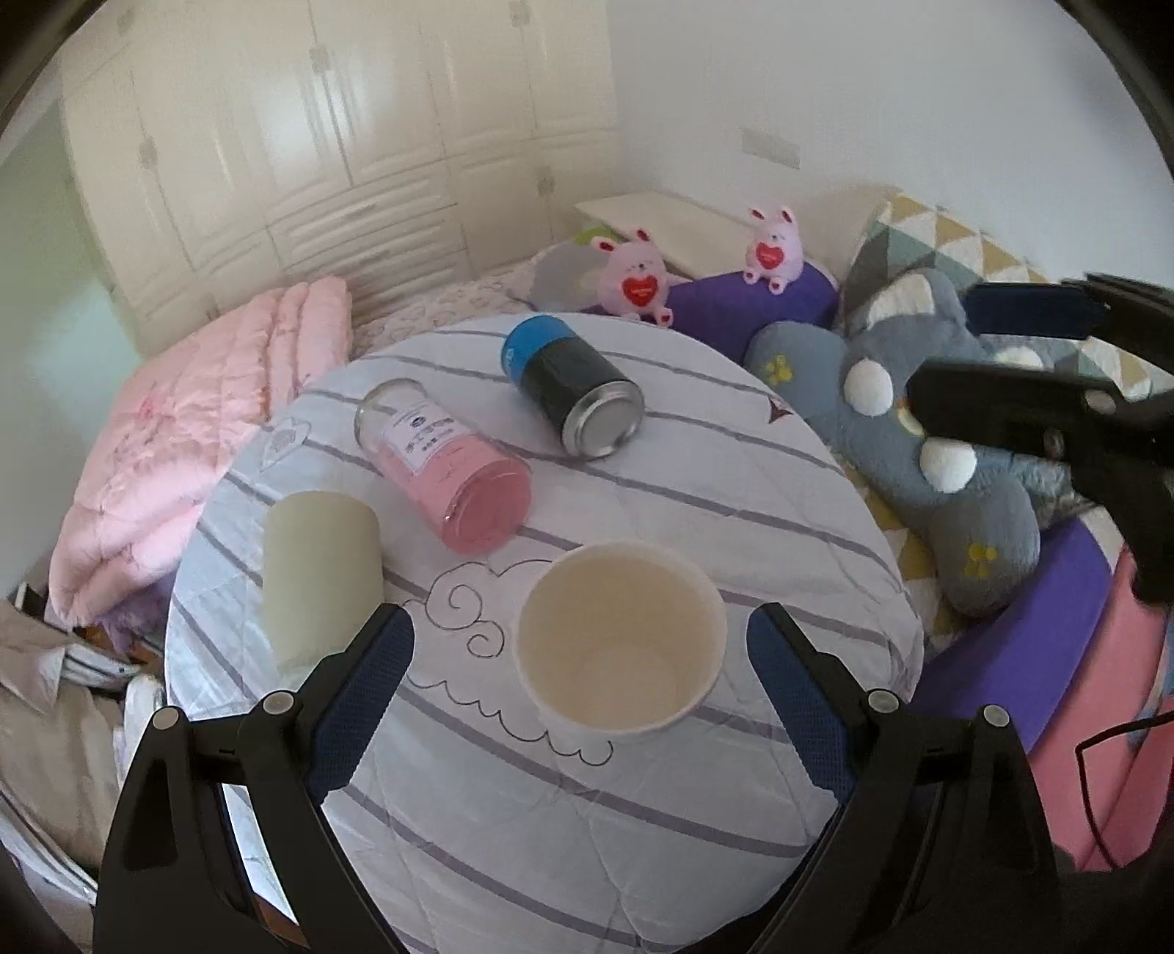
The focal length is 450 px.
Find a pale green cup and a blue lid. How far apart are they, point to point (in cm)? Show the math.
Pale green cup: pixel (320, 573), depth ≈ 20.5 cm
Blue lid: pixel (533, 343), depth ≈ 31.6 cm
Offset across the image ≈ 18.0 cm
Depth offset = 31.6 - 20.5 = 11.1 cm
Total distance = sqrt(offset across the image^2 + depth offset^2) = sqrt(18.0^2 + 11.1^2) = 21.1 cm
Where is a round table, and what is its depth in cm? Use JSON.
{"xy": [514, 793], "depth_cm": 18.1}
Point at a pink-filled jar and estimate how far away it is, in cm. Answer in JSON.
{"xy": [448, 470], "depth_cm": 23.9}
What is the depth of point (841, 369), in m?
0.65
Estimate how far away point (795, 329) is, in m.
0.69
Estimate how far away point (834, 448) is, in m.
0.70
